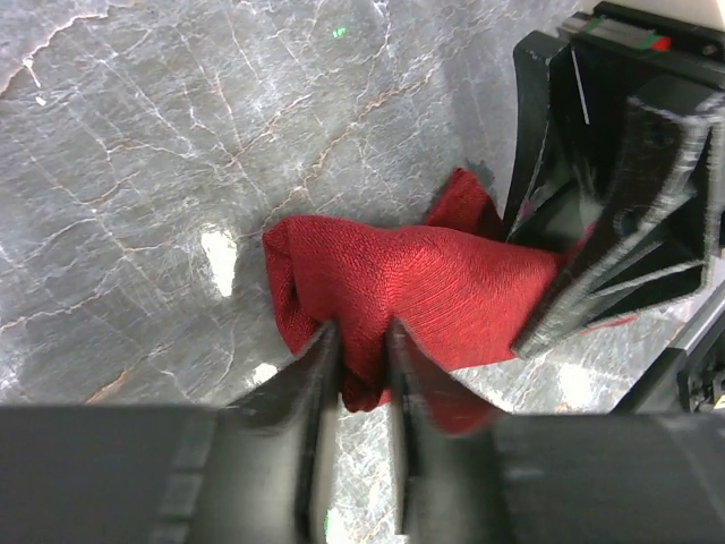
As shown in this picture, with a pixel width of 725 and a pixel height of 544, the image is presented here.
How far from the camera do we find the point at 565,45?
0.496 ft

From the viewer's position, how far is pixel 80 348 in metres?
0.127

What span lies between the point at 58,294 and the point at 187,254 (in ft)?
0.121

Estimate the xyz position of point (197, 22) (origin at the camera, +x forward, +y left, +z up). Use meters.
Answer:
(0.141, 0.055, 0.080)

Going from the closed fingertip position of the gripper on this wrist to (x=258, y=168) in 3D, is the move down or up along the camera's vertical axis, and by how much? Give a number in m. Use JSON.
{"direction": "up", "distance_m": 0.056}

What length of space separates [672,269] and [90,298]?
20.2 cm

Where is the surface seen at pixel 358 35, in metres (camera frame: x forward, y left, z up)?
(0.177, 0.004, 0.096)

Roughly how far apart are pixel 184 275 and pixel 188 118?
0.050 m

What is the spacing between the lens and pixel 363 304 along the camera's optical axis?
133mm

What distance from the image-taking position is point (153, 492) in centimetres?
3.0

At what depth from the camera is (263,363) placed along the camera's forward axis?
161mm

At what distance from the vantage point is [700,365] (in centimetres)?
41.0

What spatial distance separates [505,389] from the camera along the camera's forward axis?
248 millimetres

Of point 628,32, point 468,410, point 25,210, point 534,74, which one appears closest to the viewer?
point 468,410

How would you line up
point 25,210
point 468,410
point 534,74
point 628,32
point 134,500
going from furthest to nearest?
point 534,74, point 628,32, point 25,210, point 468,410, point 134,500

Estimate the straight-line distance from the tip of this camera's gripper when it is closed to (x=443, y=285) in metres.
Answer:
0.031

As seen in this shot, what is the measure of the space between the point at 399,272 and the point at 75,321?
0.096 metres

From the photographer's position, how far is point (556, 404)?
0.282 m

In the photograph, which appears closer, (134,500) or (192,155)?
(134,500)

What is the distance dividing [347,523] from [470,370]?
9.3cm

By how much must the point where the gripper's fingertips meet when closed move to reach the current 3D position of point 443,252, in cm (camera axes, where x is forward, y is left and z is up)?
(0.4, -2.7, 2.6)

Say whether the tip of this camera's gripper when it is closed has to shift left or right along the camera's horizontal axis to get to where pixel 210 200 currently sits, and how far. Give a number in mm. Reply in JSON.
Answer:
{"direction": "left", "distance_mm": 51}

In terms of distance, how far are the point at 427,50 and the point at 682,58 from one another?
105 millimetres

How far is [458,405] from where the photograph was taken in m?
0.078

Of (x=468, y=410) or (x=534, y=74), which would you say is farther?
(x=534, y=74)

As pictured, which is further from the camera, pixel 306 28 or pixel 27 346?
pixel 306 28

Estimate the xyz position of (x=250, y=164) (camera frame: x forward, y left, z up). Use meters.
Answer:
(0.154, 0.041, 0.038)
